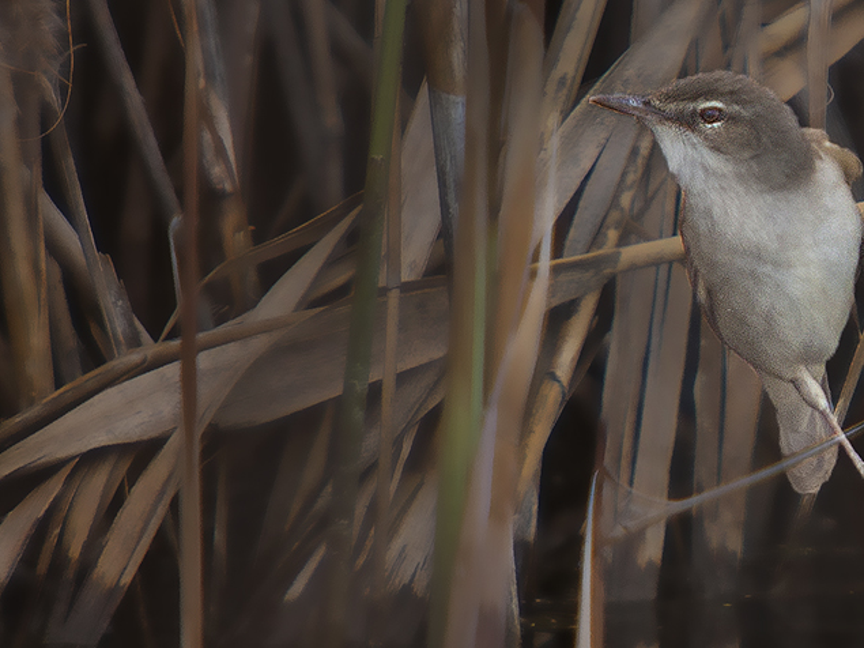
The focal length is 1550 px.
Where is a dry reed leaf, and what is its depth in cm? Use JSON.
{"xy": [168, 463], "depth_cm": 57.4}
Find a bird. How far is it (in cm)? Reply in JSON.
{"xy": [772, 248], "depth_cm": 47.2}
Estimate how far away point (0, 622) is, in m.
0.577
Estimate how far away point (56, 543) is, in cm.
58.5
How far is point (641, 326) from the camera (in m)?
0.609
